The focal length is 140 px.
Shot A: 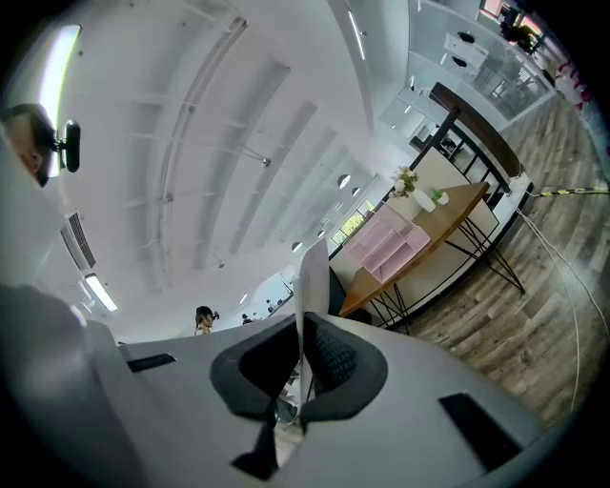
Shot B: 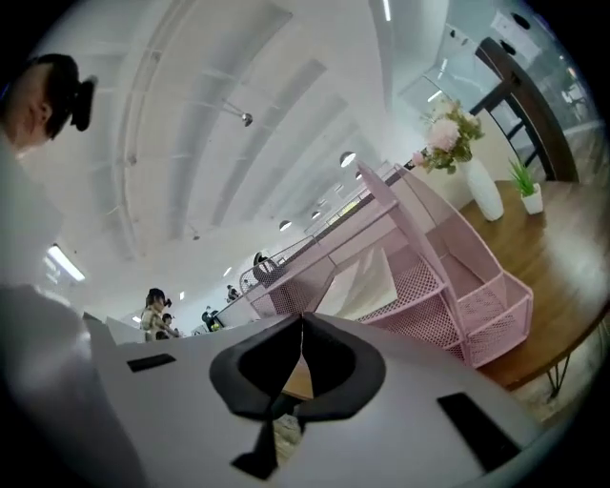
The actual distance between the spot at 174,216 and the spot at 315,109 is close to 4.3 m.
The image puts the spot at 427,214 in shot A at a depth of 0.8 m.
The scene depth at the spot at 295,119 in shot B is 2.7 m.
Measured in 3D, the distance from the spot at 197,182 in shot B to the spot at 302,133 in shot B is 2.8 m.
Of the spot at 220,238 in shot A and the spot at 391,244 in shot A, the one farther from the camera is the spot at 220,238 in shot A.
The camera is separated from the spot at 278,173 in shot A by 3.7 m.
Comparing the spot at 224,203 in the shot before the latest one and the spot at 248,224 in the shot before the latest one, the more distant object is the spot at 248,224 in the shot before the latest one.
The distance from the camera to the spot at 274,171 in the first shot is 3.6 m.
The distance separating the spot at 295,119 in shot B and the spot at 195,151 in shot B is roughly 2.3 m.
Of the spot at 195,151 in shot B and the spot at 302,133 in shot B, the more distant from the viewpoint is the spot at 302,133 in shot B.
